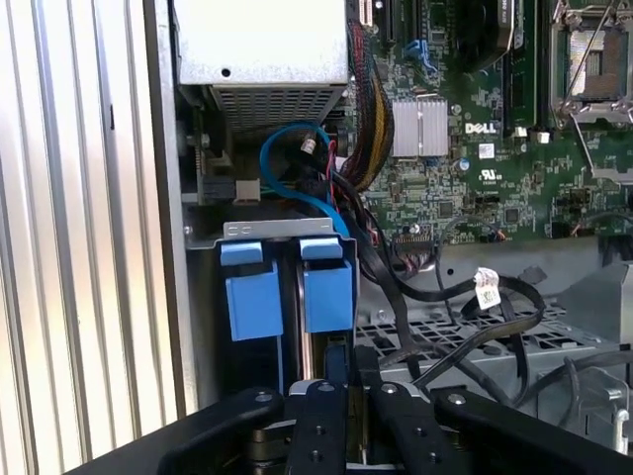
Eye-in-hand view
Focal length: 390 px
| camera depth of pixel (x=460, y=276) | 332 mm |
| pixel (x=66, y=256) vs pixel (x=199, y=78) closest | Pixel (x=199, y=78) |
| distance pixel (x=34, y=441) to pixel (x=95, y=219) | 181 mm |
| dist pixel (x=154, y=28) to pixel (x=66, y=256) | 225 mm |
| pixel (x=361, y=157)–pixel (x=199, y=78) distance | 112 mm |
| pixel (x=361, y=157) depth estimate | 228 mm |
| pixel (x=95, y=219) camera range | 293 mm |
